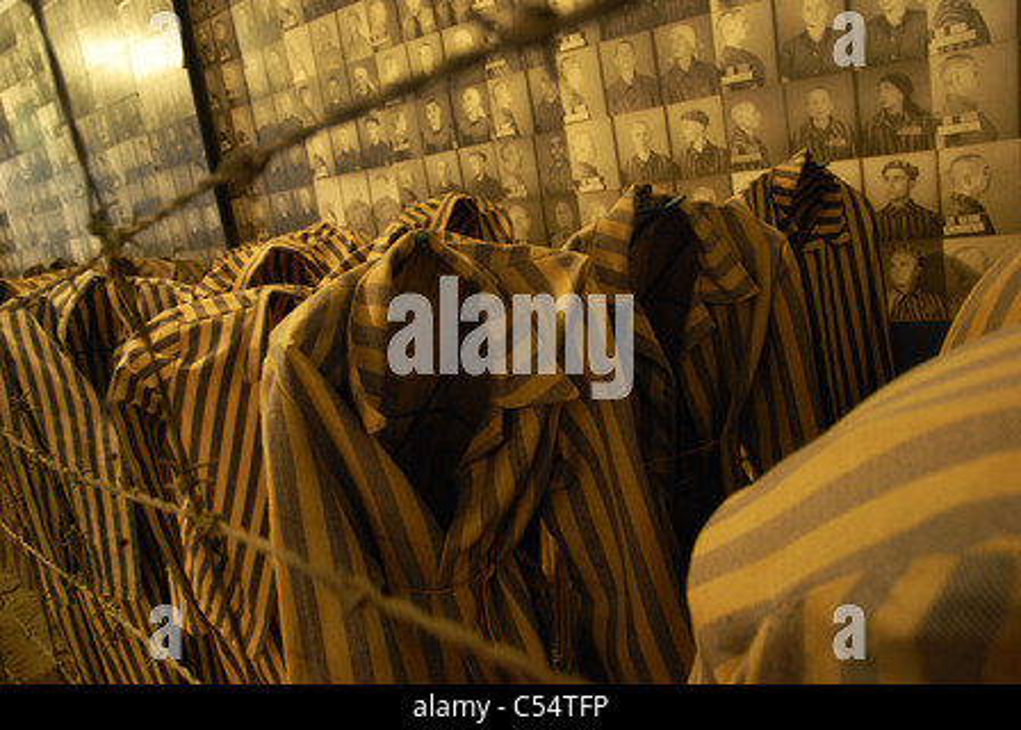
<question>I need the depth offset of the mugshot portrait seen at (x=896, y=108) relative to the uniform collar seen at (x=468, y=277), please. [metres]</question>
<answer>0.41 m</answer>
<question>distance camera the surface at (x=365, y=320)
[metres]</question>
<answer>1.30 m</answer>
<question>The surface at (x=869, y=90) vs the uniform sleeve seen at (x=618, y=548): is the first one farther from the camera? (Y/N)</question>
<answer>Y</answer>
<question>Which is further into the scene, the surface at (x=655, y=126) or the surface at (x=361, y=368)?</question>
<answer>The surface at (x=655, y=126)</answer>
